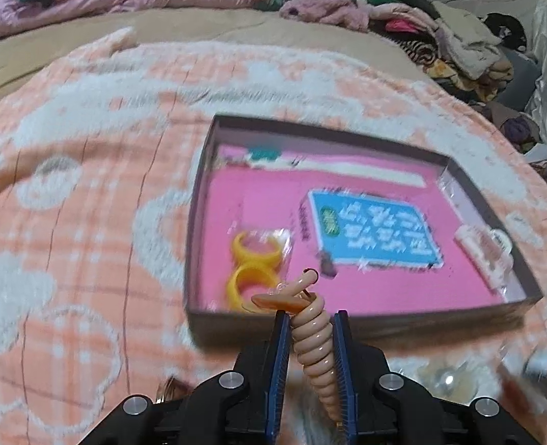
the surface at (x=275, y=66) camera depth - 23in
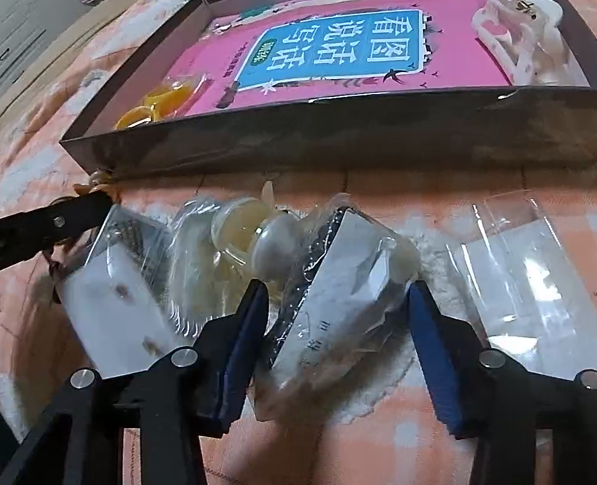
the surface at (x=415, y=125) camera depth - 5in
